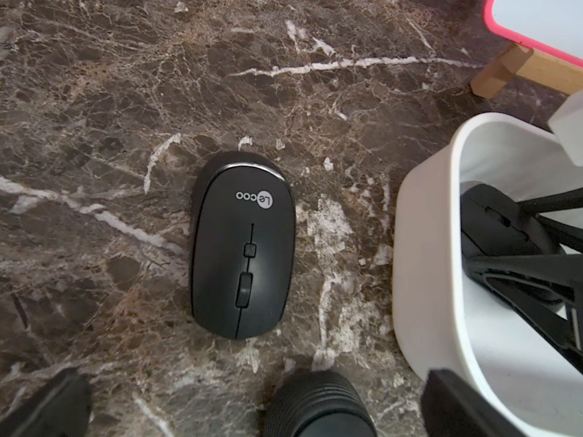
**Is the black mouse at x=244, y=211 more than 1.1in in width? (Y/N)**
Y

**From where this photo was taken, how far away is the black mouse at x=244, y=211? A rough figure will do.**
The range from the camera to the black mouse at x=244, y=211 is 7in.

